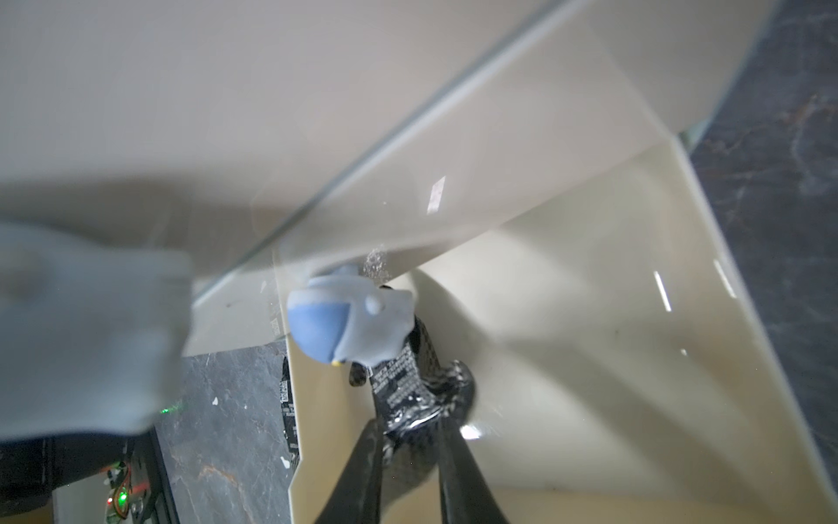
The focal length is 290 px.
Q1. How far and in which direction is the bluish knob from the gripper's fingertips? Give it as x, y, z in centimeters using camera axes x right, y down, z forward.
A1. [-1.7, -3.8, -2.8]

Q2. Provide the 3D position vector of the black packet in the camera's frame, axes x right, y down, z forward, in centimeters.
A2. [-0.3, 5.6, 13.9]

